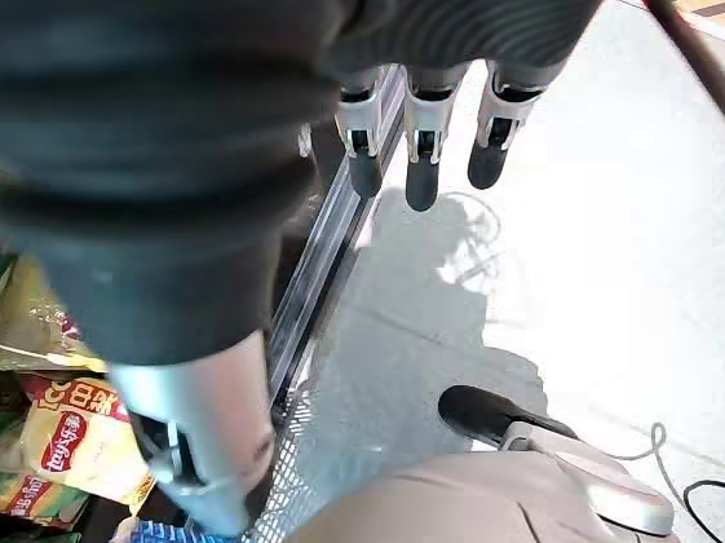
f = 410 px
- Tell me if the surface at column 535, row 265 is nearer to the camera than 30 centimetres.
- no
- Is distance camera to the surface at column 303, row 163 smaller than 15 centimetres?
- yes
- How far is the surface at column 526, row 190 from where the picture was taken, in centimetres?
- approx. 65.1 centimetres
